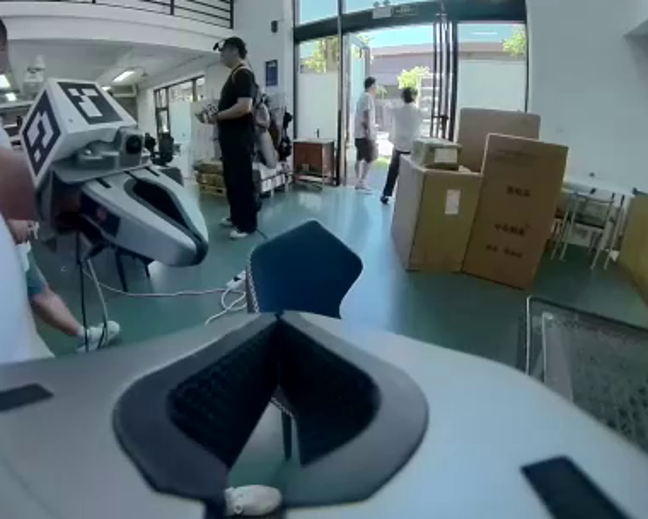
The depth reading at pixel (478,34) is 240 cm.
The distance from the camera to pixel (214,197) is 361 cm.
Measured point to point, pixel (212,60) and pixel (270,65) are 168 cm apart.
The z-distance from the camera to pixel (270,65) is 369 cm.
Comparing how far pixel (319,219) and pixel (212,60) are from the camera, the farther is pixel (212,60).
